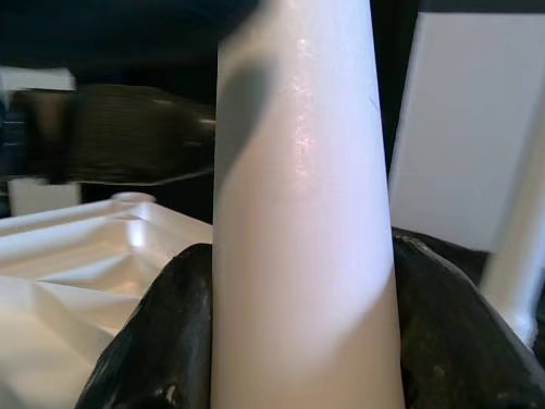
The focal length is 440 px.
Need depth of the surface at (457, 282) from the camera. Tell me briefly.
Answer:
The camera is 7.3 centimetres from the surface at (457, 282).
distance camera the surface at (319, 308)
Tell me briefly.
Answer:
That's 7.1 centimetres.
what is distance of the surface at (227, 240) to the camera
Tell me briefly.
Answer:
The camera is 7.9 centimetres from the surface at (227, 240).
